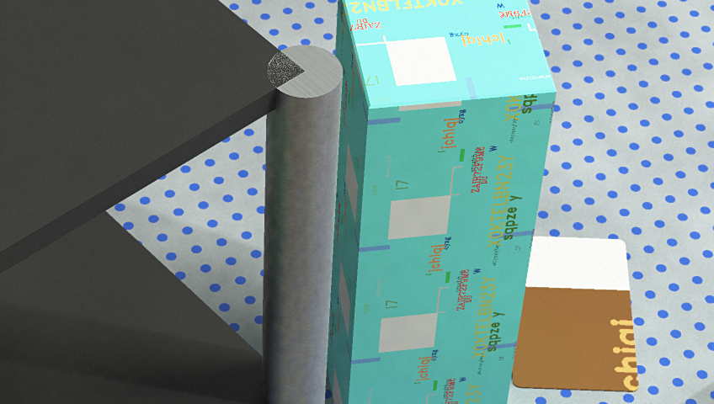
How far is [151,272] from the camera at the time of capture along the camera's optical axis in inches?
29.69

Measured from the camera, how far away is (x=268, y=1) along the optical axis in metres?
1.079

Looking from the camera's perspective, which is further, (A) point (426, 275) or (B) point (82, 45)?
(A) point (426, 275)

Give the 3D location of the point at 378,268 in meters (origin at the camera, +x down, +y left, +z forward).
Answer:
(0.025, -0.008, 0.808)

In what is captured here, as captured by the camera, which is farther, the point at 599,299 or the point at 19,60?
the point at 599,299

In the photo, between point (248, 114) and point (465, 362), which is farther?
point (465, 362)

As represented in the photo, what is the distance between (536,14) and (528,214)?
11.79 inches

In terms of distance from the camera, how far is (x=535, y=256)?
972mm

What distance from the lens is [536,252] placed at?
3.193 ft

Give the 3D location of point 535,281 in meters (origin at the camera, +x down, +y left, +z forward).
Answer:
(0.035, -0.079, 0.962)

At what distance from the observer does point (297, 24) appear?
3.504ft

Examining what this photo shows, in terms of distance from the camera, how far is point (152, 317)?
74.1 centimetres

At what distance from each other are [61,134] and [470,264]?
0.842 ft

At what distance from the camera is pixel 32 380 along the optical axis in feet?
2.364

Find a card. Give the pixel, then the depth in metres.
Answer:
[576, 318], 0.949 metres

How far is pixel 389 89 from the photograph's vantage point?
0.748 metres

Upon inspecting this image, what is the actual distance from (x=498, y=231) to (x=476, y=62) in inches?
2.96

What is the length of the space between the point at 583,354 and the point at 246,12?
0.260 meters
